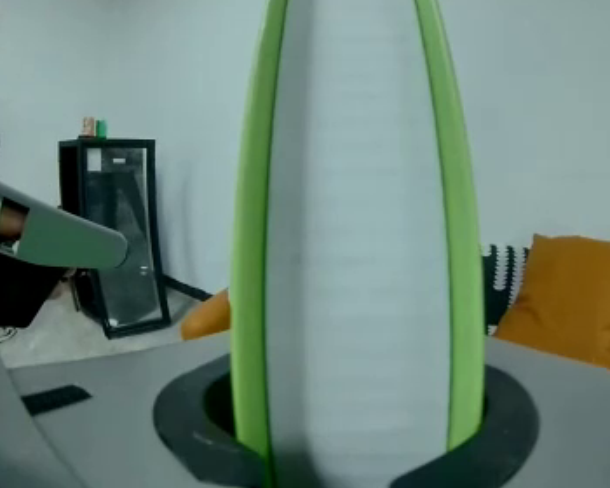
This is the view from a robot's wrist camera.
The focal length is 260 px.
[request] What is the depth value of the spot at pixel (222,326)? Reply in plain English.
[reply] About 31 in.
[request] What is the distance between the camera and the spot at pixel (253,28)? Reply in plain English.
[reply] Close to 44 in.
[request] i need the depth for the spot at pixel (499,328)
Reply in plain English.
[reply] I'd estimate 28 in.
[request] Report the depth value at the spot at pixel (150,175). Reply in plain English.
[reply] About 51 in.
[request] distance camera the spot at pixel (122,286)
Reply in plain English.
[reply] The depth is 55 in.
[request] Let me check the distance from the spot at pixel (499,328) to the book located at (358,176). Reply in plain English.
[reply] 36 in or so.
[request] Checking: how far is the spot at pixel (197,363) from my camera right now? Reply in plain English.
[reply] The spot at pixel (197,363) sits about 3 in away.
[request] What distance separates the spot at pixel (300,84) from the spot at pixel (197,363)? Reply in plain English.
[reply] I get 3 in.
